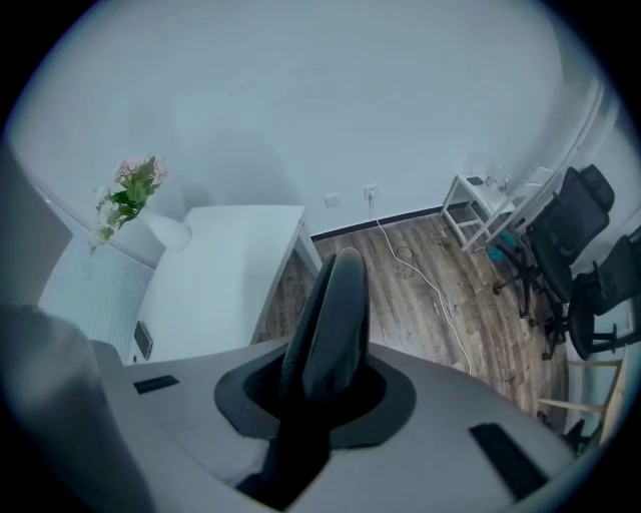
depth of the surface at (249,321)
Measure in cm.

28.9

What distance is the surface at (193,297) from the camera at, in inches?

13.6

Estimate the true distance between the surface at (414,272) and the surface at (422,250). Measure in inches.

8.0

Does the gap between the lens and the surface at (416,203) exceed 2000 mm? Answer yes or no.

No.

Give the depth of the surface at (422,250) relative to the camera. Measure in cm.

106.9

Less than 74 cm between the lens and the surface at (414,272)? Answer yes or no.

No.

